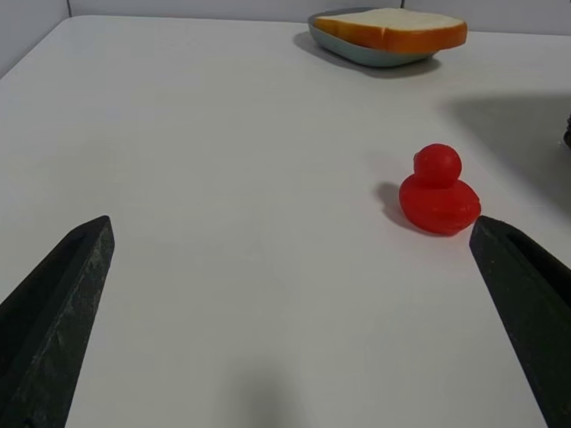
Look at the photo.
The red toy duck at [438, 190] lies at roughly 29.3cm from the camera.
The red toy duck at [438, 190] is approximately 4.0cm in width.
